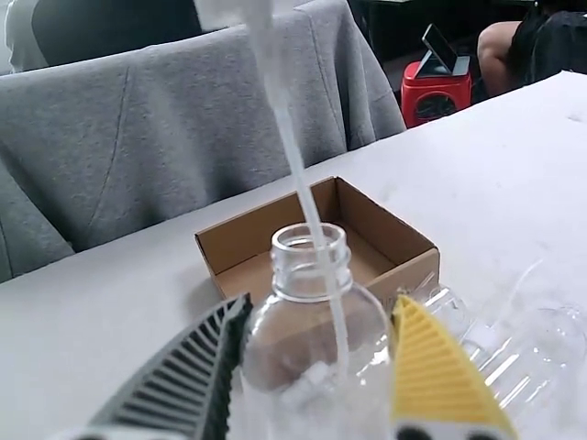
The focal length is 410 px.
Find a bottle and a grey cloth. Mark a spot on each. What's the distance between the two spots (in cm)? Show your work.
Bottle: at (298, 398), depth: about 10.9 cm
Grey cloth: at (119, 144), depth: about 51.2 cm
Gap in the image plane: about 26.0 cm
Depth gap = 51.2 - 10.9 = 40.3 cm
Distance = sqrt(gap in the image plane^2 + depth gap^2) = sqrt(26.0^2 + 40.3^2) = 48.0 cm
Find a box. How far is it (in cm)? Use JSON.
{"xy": [394, 257], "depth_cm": 39.5}
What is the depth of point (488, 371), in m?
0.283
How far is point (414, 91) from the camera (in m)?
1.352
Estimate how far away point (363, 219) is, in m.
0.432
